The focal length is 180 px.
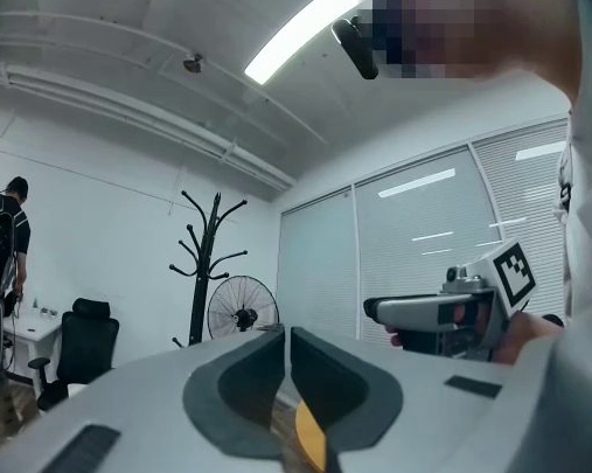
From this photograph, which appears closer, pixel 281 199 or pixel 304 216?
pixel 304 216

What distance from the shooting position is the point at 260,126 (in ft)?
6.673

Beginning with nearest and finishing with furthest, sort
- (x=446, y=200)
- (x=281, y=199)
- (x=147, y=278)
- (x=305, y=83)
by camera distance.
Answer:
(x=446, y=200) → (x=147, y=278) → (x=305, y=83) → (x=281, y=199)

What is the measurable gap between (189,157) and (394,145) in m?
2.309

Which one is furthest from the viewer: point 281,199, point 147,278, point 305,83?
point 281,199

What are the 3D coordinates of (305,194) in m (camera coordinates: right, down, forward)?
(0.120, -0.535, 2.209)

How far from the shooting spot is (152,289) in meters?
1.380

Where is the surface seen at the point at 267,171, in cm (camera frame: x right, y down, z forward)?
(-33.9, -80.9, 208.8)

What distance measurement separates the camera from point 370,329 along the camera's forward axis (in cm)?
122.7

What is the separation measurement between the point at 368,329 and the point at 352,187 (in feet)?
4.315

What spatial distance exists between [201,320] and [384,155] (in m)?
1.924

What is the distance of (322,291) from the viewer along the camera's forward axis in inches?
65.20

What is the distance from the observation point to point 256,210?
8.194 ft

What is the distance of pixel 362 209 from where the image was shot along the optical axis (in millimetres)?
1587

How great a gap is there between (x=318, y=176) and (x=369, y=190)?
754 mm

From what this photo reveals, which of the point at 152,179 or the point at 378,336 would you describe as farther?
the point at 152,179

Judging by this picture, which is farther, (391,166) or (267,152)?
(267,152)

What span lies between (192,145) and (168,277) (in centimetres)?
142.4

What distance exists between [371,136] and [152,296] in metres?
2.806

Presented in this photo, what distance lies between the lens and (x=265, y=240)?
2493 mm

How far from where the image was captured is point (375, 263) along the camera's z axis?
4.505 ft

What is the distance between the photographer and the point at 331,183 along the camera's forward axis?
6.401 ft

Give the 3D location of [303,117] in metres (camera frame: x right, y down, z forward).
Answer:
(0.112, -1.657, 2.206)
